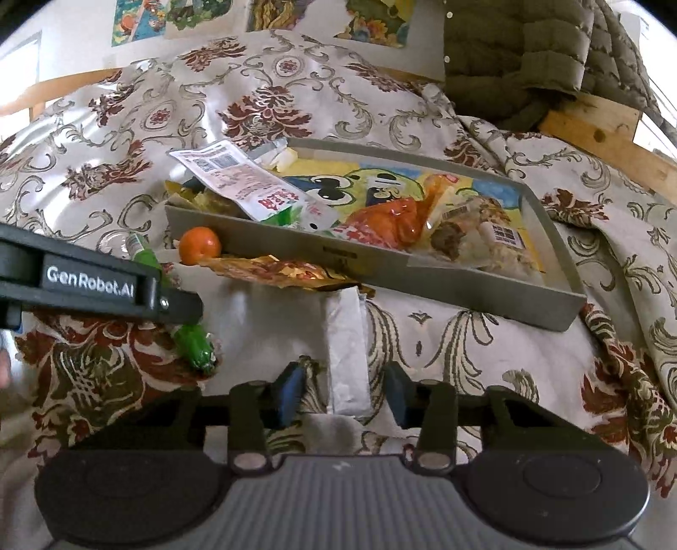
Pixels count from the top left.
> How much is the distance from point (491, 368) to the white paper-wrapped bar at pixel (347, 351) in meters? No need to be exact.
Approximately 0.08 m.
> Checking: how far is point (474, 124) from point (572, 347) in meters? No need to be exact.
Approximately 0.54 m.
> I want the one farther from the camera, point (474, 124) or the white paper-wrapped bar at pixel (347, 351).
Point (474, 124).
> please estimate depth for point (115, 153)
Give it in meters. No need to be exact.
Approximately 0.37 m.
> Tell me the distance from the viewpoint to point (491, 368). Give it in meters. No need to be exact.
Approximately 0.16 m.
